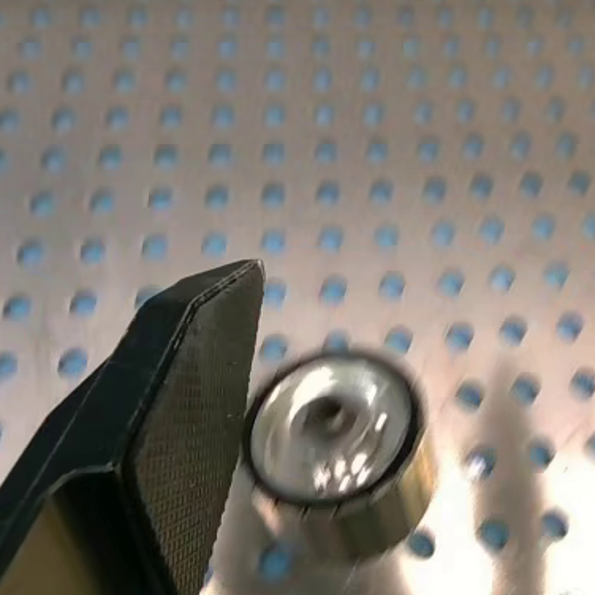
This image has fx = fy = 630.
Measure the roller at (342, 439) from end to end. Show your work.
True span ≈ 3.8 cm
Opposite edges: (271, 380), (425, 509)
Span in pixels = √((425 - 271)² + (509 - 380)²) = 201 px
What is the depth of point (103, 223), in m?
0.164
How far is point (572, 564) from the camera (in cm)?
13.0
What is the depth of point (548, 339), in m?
0.158
